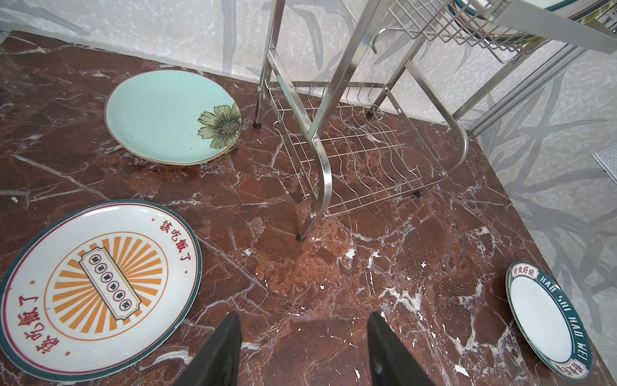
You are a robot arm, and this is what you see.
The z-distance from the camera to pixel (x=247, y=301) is thirty-one centimetres.
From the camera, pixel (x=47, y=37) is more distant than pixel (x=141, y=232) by nine centimetres.
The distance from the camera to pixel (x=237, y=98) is forty-eight centimetres.
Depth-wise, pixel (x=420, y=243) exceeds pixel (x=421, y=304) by seven centimetres.
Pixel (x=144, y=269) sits twenty-eight centimetres from the camera.
